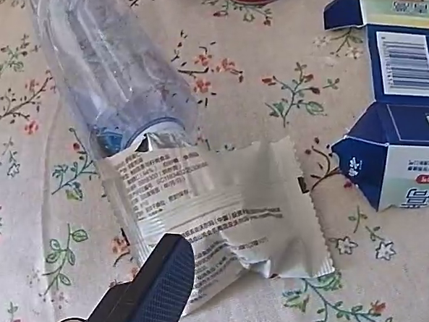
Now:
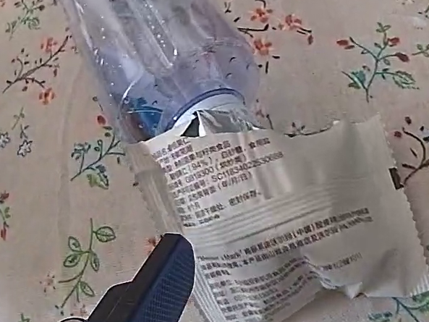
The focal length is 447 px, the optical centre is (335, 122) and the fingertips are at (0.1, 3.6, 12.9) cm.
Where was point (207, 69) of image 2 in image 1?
[157, 102]
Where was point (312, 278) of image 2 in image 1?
[233, 259]
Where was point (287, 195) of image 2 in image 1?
[210, 193]
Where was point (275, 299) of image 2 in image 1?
[206, 275]
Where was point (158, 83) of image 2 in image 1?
[118, 113]
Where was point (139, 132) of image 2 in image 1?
[105, 151]
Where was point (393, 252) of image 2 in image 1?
[296, 239]
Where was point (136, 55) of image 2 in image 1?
[102, 93]
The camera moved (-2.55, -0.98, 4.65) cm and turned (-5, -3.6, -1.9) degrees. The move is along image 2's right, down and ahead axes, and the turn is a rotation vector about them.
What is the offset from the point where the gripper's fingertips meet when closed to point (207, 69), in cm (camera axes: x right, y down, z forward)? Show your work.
Same point in image 1: (157, 102)
Lens distortion: too large to triangulate
Estimated depth ≈ 14.3 cm
Right of the camera = (x - centre x) × depth / focal length = (207 - 335) × 14.3 / 447 = -4.1 cm
Down from the camera = (y - centre y) × depth / focal length = (69 - 122) × 14.3 / 447 = -1.7 cm
From the fingertips = (right, down, depth) - fingertips = (-4.1, -1.7, 14.3) - (0.1, 3.6, 12.9) = (-4.2, -5.3, 1.4) cm
Between the fingers? no
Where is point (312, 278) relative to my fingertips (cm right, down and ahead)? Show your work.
Same point in image 1: (233, 259)
Lens distortion: large, but it mostly cancels out here
With the camera's turn undone = (233, 259) rotated by (5, 3.6, 1.9) degrees = (260, 213)
Shift in y = 213 - 278 = -65 px
Pixels from centre = 213 - 122 = 91 px
Depth = (focal length × move down - pixels from centre × move ahead) / shift = (447 × (-0.98) - 91 × 4.65) / (-65) = (-438.06 - 423.15) / (-65) = -861.21 / (-65) = 13.2 cm
Right of the camera ≈ -0.7 cm
Down from the camera ≈ 4.8 cm
From the fingertips = (right, down, depth) - fingertips = (-0.7, 4.8, 13.2) - (0.1, 3.6, 12.9) = (-0.8, 1.2, 0.3) cm
Between the fingers? maybe
